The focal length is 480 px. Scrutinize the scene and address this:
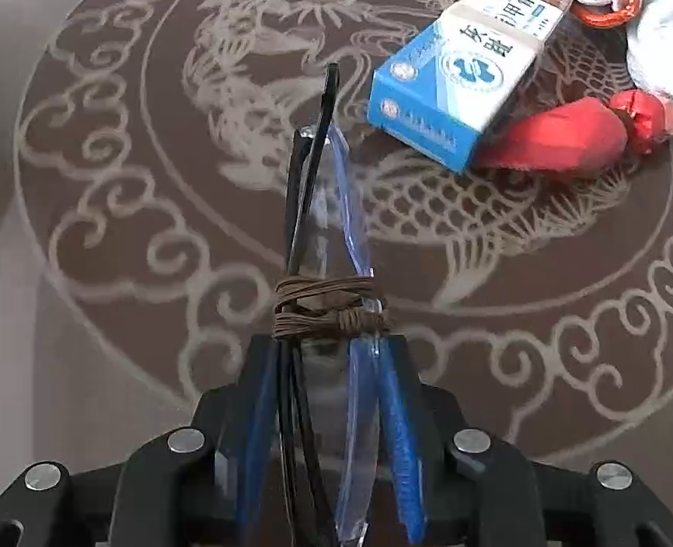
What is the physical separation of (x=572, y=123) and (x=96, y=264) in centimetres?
16.8

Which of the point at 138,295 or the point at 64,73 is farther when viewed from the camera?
the point at 64,73

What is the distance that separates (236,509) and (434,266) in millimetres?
104

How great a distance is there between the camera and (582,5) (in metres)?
0.195

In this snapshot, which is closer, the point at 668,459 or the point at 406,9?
the point at 668,459

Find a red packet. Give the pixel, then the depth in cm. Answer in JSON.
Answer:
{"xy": [556, 137], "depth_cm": 14.8}

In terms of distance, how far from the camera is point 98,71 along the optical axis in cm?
17.1

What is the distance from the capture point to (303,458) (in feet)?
0.398

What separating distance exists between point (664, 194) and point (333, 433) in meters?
0.178

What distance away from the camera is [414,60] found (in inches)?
6.06

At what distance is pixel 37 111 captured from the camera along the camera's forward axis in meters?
0.160

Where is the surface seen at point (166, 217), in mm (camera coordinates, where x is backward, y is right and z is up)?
(-148, -55, 18)

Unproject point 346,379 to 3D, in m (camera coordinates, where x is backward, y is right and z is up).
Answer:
(-0.134, 0.003, -0.030)

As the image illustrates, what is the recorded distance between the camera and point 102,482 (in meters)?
0.072

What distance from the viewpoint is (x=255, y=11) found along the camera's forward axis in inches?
7.65

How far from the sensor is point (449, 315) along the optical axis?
146 mm

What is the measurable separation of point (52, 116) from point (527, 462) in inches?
7.64

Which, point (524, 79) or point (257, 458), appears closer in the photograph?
point (257, 458)
